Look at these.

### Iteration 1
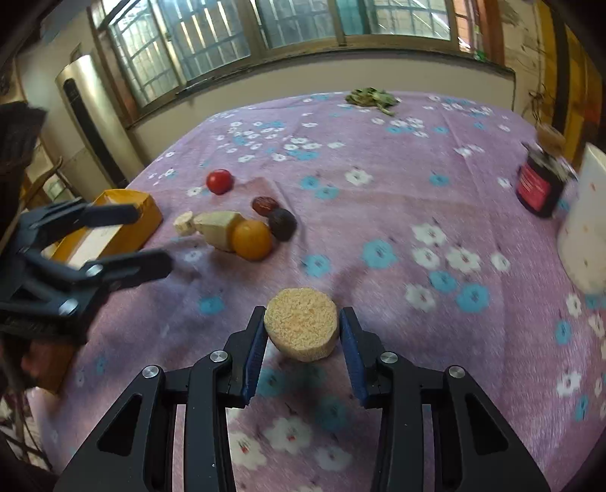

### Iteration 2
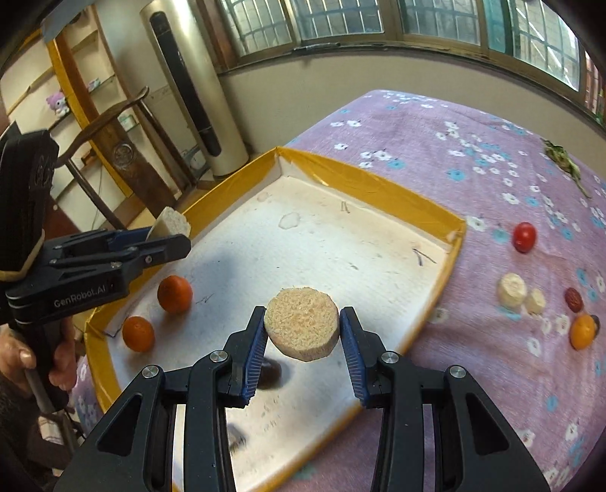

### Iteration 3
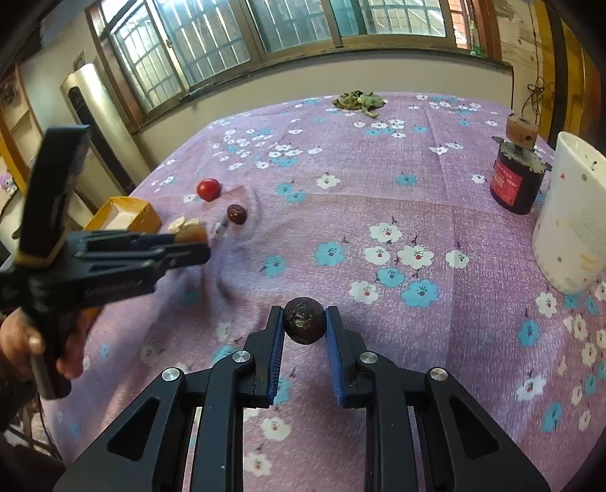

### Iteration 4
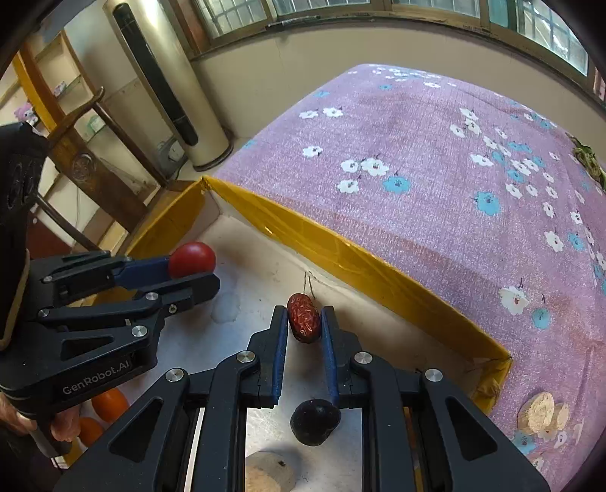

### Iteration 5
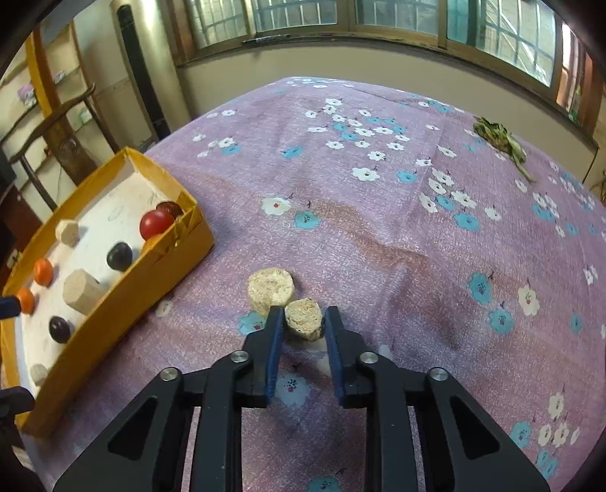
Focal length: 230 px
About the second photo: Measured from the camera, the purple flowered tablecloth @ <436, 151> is 27.8 centimetres away.
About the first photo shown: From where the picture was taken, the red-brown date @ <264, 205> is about 20.9 centimetres away.
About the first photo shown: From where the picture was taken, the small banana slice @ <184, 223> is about 22.5 centimetres away.
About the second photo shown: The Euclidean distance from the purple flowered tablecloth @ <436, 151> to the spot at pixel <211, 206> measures 31.5 centimetres.
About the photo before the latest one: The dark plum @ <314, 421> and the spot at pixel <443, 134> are 28.0 centimetres apart.
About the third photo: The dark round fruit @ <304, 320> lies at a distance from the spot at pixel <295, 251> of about 9.7 centimetres.
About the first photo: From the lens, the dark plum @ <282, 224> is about 18.2 centimetres away.
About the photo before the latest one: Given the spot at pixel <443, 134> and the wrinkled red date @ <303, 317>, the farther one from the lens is the spot at pixel <443, 134>.
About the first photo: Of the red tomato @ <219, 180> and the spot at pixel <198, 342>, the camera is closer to the spot at pixel <198, 342>.
